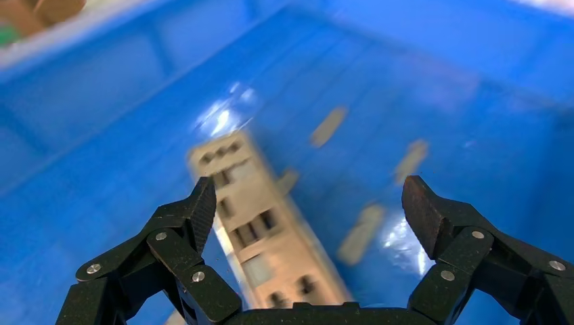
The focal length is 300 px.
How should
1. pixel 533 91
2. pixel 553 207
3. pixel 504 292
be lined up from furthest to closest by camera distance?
pixel 533 91 → pixel 553 207 → pixel 504 292

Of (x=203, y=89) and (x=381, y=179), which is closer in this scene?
(x=381, y=179)

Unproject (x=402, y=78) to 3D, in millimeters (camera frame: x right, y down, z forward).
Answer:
(109, -83, 280)

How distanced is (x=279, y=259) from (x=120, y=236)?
114 millimetres

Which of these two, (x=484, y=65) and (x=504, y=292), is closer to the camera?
(x=504, y=292)

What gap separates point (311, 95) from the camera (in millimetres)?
274

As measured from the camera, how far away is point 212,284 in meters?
0.08

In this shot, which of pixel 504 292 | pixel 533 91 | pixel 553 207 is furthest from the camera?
pixel 533 91

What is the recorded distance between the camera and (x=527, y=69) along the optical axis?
252 mm

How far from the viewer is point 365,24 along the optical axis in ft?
1.04

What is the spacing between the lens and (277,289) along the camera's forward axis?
0.511ft

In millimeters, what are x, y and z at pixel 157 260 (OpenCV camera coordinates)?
(-44, 32, 99)

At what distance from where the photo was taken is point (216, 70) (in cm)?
29.7

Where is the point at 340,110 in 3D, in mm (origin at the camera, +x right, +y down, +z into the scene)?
(46, -49, 262)

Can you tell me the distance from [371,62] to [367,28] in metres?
0.05

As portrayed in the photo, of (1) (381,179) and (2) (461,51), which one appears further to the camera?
(2) (461,51)

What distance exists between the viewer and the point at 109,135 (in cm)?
25.2

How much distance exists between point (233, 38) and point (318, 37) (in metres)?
0.09

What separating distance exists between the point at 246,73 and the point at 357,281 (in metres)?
0.22

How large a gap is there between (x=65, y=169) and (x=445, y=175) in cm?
29.5

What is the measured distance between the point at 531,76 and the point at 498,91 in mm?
27

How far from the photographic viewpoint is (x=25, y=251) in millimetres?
197

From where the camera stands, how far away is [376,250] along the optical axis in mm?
187
